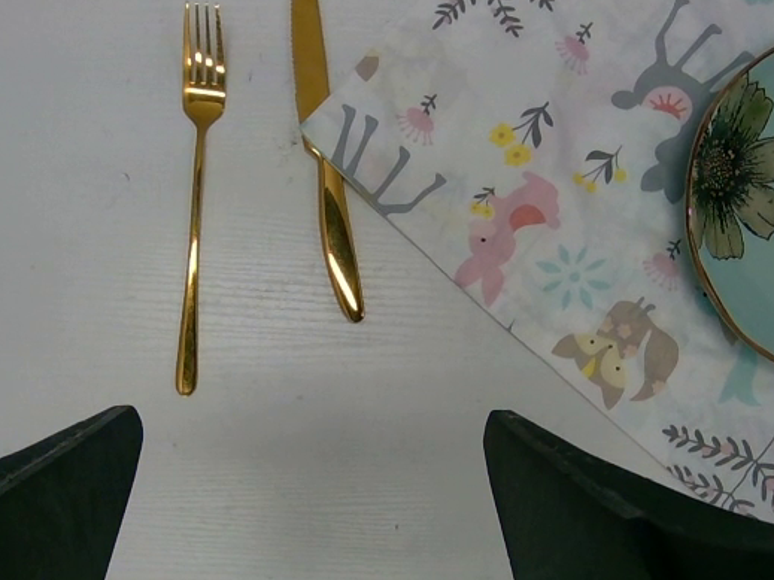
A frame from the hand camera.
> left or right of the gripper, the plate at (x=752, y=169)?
Right, judging by the image.
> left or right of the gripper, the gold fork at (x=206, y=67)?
Left, judging by the image.
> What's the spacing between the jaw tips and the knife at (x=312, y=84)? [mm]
Roughly 243 mm.
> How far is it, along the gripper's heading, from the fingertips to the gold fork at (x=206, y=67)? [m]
About 0.246 m.
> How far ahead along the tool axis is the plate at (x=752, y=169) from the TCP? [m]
The plate at (x=752, y=169): 0.210 m.
